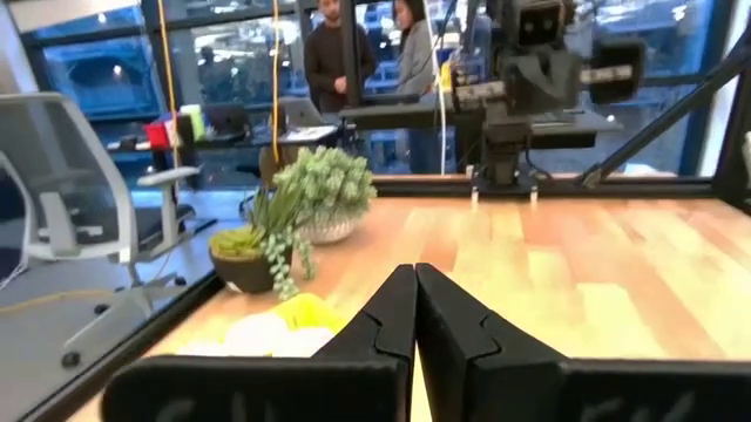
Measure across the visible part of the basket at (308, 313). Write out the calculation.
Real size ≈ 5.6 cm
Edge pixels: (275, 310), (339, 314)
Size in pixels = √((339 − 275)² + (314 − 310)²) = 64 px
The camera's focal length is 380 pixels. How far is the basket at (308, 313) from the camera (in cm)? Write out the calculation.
Depth = focal length × real size / size in pixels = 380 × 5.6 / 64 = 33.2 cm
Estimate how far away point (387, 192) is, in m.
0.80
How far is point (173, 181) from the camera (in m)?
1.62
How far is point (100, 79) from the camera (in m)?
3.61
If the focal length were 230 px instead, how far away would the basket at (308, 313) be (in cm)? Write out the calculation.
Depth = focal length × real size / size in pixels = 230 × 5.6 / 64 = 20.1 cm
